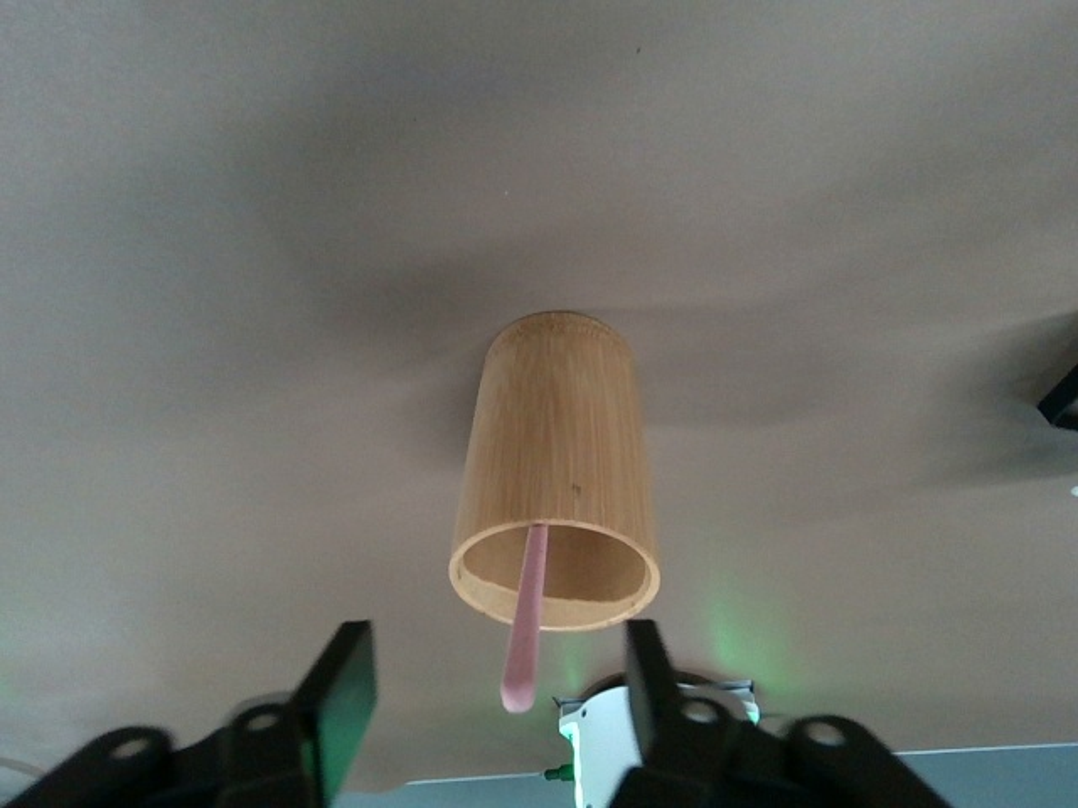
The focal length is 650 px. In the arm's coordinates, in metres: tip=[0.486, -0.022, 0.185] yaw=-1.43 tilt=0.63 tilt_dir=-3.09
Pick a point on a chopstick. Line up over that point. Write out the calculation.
Chopstick: pixel (524, 620)
Spot straight below the gripper: (541, 259)
Offset right in the picture ~ 0.004 m
Offset up in the picture ~ -0.025 m
Picture right, in the arm's axes = (cos(yaw), sin(yaw)) = (cos(-1.43), sin(-1.43)) = (0.140, -0.990)
Picture up, in the arm's axes = (-sin(yaw), cos(yaw)) = (0.990, 0.140)
Move = offset right * picture right + offset up * picture up = 0.004 * (0.140, -0.990) + (-0.025) * (0.990, 0.140) = (-0.024, -0.007) m
Goal = tip + move = (0.486, -0.022) + (-0.024, -0.007) = (0.462, -0.029) m
Distance to move = sqrt((-0.024)**2 + (-0.007)**2) = 0.025 m
Lined up before moving (within 0.02 m)? 0.025 >= 0.02, so no
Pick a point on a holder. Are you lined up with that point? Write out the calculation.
Holder: pixel (556, 478)
Spot straight below the gripper: (541, 259)
Offset right in the picture ~ 0.011 m
Offset up in the picture ~ -0.034 m
Picture right, in the arm's axes = (cos(yaw), sin(yaw)) = (cos(-1.43), sin(-1.43)) = (0.140, -0.990)
Picture up, in the arm's axes = (-sin(yaw), cos(yaw)) = (0.990, 0.140)
Move = offset right * picture right + offset up * picture up = 0.011 * (0.140, -0.990) + (-0.034) * (0.990, 0.140) = (-0.032, -0.016) m
Goal = tip + move = (0.486, -0.022) + (-0.032, -0.016) = (0.454, -0.038) m
Distance to move = sqrt((-0.032)**2 + (-0.016)**2) = 0.036 m
Lined up (within 0.02 m)? 0.036 >= 0.02, so no
